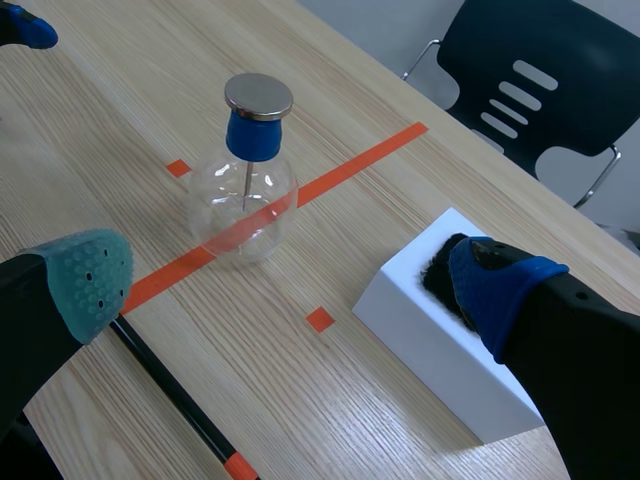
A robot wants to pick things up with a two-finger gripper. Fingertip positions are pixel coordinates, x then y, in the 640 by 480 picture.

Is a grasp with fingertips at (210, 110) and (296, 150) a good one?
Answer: Yes

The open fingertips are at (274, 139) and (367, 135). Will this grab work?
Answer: No

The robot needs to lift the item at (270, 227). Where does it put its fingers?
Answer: [[203, 139], [308, 135]]

